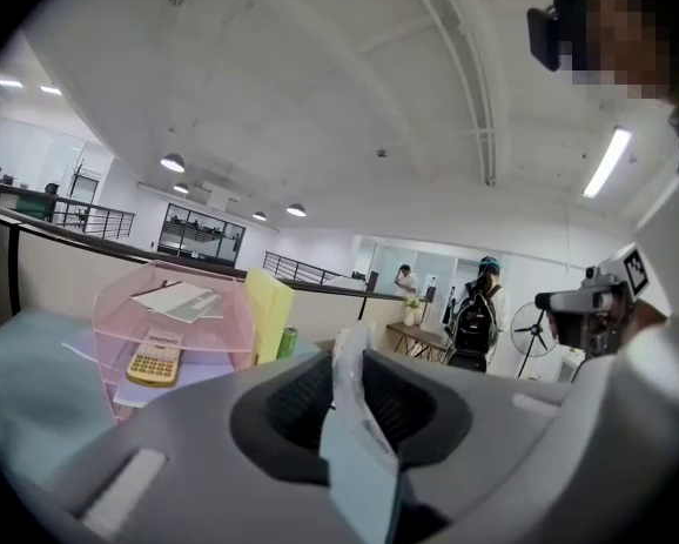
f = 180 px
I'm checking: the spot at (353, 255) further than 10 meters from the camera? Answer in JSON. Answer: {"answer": false}
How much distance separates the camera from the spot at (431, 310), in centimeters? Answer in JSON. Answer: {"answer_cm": 184.7}
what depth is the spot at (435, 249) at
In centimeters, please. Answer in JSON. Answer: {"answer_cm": 433.3}
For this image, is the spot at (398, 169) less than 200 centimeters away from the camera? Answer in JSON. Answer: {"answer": false}
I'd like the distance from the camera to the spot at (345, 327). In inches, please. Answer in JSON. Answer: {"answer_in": 47.7}
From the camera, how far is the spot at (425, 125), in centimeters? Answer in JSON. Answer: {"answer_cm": 208.2}
